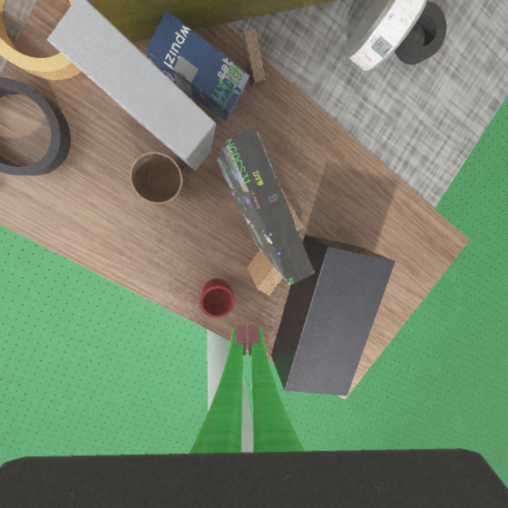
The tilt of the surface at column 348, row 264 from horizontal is 0°.
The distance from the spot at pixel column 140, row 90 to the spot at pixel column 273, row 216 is 116 millimetres.
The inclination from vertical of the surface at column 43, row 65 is 90°.
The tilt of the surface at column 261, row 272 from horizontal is 90°.
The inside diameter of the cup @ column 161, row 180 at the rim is 48 millimetres.
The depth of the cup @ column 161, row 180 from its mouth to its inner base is 56 millimetres.
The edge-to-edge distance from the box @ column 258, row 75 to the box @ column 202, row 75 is 9 millimetres.
